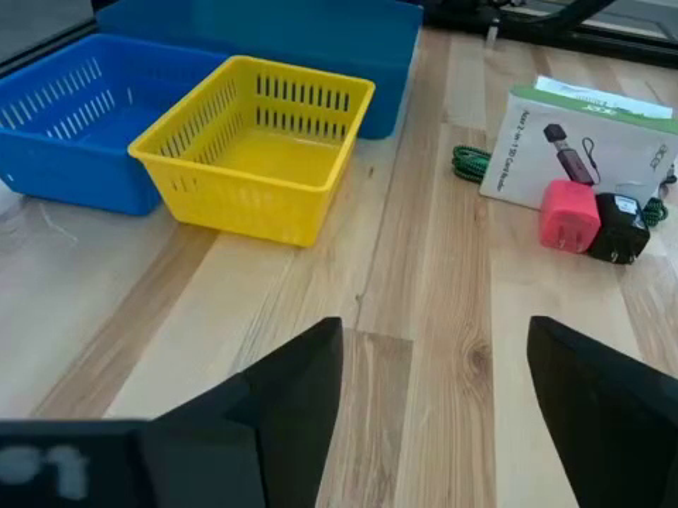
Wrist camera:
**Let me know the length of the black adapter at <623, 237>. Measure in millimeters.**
It's 46 mm long.

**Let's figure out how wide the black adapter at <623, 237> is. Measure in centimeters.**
I'd put it at 3.1 cm.

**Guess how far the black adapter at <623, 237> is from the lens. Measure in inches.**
11.7 in from the camera.

